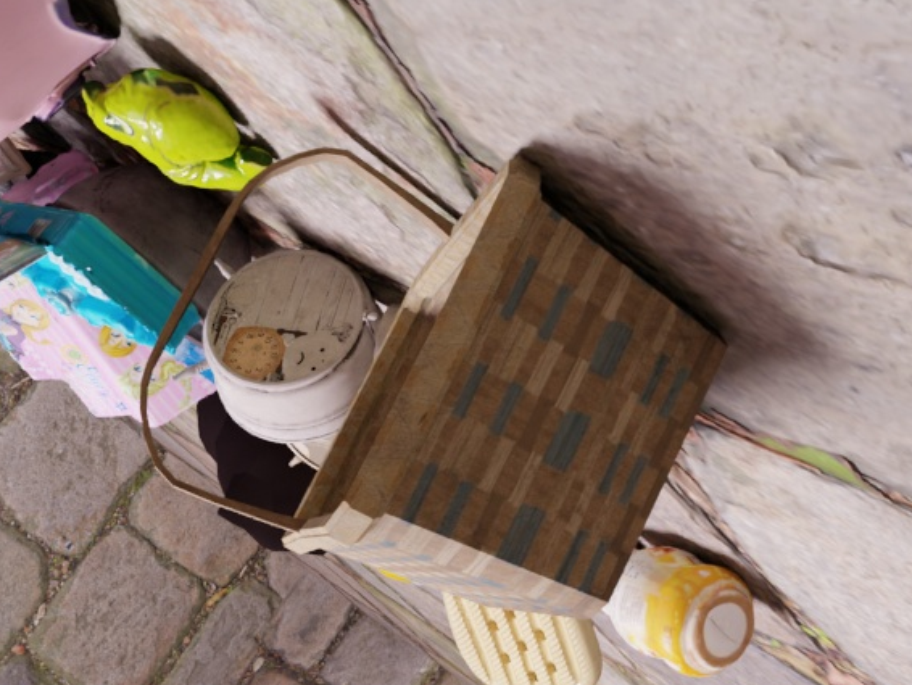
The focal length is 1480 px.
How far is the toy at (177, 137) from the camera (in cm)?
72.9
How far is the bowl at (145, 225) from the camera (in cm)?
92.2
